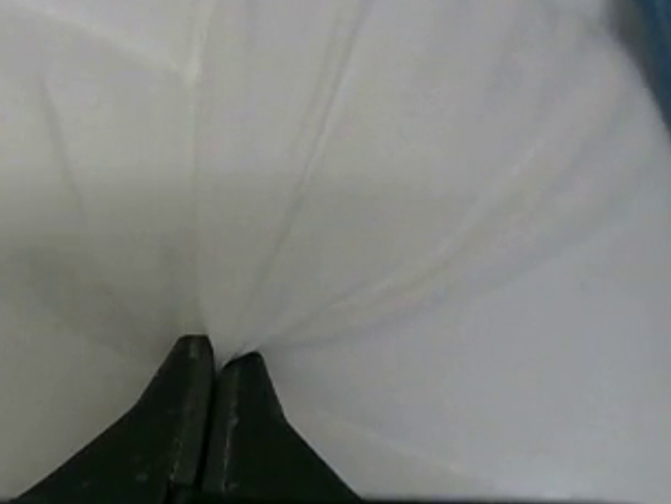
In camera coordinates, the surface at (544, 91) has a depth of 231 mm.
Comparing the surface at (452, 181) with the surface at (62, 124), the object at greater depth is the surface at (452, 181).
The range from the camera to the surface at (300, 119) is 201 mm.
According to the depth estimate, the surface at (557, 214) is 227 mm from the camera.
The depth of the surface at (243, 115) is 196 mm.
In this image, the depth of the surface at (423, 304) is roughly 206 mm.
